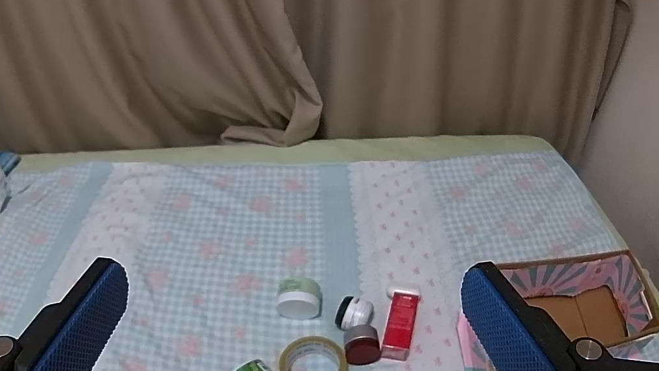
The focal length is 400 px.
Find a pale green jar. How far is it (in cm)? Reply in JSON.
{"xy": [299, 296], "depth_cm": 59.2}
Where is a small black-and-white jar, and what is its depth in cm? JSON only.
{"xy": [354, 311], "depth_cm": 56.4}
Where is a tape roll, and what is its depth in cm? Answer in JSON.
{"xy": [313, 363], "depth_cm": 53.4}
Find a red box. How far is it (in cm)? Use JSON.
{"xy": [400, 324], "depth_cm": 54.1}
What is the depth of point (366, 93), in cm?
102.9
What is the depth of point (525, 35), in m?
0.885
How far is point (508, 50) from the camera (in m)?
0.937
